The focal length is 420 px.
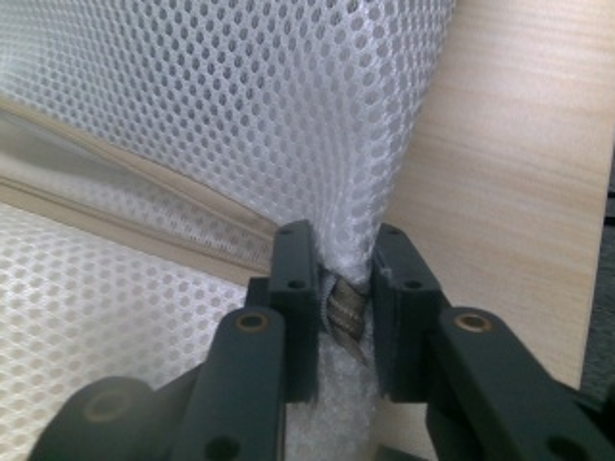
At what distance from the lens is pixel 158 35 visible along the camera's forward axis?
0.360 ft

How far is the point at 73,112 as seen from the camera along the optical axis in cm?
15.2

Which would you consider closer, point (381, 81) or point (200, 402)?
point (200, 402)

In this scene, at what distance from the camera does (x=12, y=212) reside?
0.165 metres

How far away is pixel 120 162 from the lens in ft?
0.472

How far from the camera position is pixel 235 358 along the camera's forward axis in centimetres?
6.2

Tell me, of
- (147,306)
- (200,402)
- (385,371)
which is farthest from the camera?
(147,306)

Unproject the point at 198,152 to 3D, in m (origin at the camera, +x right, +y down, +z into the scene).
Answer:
(-0.032, -0.023, 0.123)

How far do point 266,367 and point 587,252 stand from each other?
120 mm

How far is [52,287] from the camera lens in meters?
0.119

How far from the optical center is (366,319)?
0.089 meters

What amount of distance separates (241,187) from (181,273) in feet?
0.114

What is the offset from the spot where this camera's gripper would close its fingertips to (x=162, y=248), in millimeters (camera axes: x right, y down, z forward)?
(-54, 0, 24)

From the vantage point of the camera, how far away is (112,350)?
0.109 metres

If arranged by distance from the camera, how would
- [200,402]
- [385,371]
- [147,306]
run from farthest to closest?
[147,306] → [385,371] → [200,402]

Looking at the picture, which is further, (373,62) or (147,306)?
(147,306)

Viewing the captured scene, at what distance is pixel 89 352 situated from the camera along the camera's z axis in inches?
4.25

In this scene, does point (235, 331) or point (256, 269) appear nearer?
point (235, 331)

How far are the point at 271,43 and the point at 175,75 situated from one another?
33 millimetres

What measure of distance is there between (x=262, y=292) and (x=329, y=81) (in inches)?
1.84

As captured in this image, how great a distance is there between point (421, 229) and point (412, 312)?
7.3 centimetres

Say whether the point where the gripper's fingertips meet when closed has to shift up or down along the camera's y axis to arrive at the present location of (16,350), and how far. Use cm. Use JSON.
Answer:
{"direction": "down", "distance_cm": 2.5}

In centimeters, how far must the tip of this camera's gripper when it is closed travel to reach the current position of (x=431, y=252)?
4.2

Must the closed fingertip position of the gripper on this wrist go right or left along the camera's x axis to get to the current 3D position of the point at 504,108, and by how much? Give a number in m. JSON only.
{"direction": "right", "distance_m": 0.069}

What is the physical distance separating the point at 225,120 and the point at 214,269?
0.153 ft

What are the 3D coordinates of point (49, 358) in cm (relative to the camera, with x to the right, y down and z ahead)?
(-6.7, 3.3, 10.7)

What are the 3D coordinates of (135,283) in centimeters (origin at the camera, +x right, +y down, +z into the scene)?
(-5.2, 1.6, 12.5)
